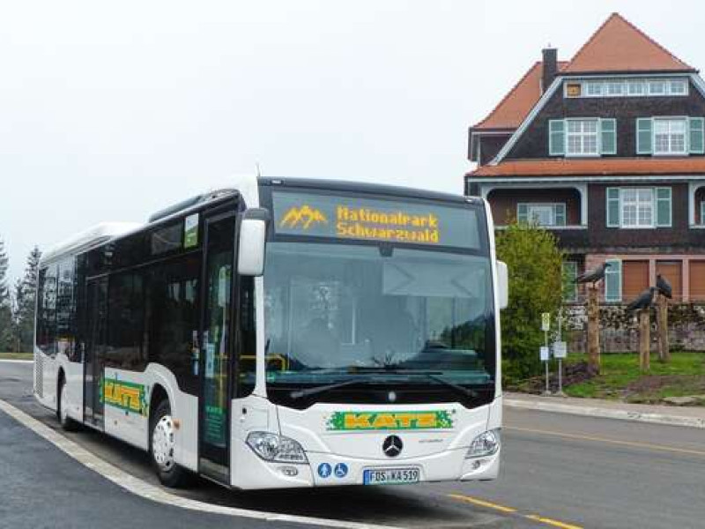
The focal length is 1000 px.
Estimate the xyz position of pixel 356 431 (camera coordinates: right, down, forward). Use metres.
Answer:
(0.03, 1.37, 8.21)

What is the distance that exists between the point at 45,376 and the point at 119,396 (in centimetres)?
598

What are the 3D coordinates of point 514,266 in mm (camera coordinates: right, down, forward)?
(5039, 69, 31172)

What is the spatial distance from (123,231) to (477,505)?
20.7ft

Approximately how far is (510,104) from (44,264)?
1616 inches

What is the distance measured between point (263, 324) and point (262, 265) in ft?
1.74

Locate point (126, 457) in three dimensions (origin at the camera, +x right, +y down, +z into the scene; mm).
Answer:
(-2872, 2447, 12711)

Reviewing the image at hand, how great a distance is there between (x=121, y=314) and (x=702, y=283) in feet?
125

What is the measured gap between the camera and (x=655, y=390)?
2634cm

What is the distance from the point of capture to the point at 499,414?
8961 millimetres

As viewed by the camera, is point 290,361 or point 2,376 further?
point 2,376

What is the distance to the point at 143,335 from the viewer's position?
1114cm

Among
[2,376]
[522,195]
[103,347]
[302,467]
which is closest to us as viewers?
[302,467]

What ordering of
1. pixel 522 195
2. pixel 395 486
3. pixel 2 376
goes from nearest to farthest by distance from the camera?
pixel 395 486
pixel 2 376
pixel 522 195

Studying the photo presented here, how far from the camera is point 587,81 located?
47625mm

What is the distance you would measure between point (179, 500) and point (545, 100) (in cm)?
4130

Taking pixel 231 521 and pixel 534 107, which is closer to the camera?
pixel 231 521

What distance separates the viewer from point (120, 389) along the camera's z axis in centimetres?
1201

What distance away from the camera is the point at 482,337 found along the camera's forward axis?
884 cm

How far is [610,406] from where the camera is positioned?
2466cm

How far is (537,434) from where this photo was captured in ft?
57.7

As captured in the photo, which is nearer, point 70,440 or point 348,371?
point 348,371

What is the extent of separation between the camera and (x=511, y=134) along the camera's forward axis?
5281cm
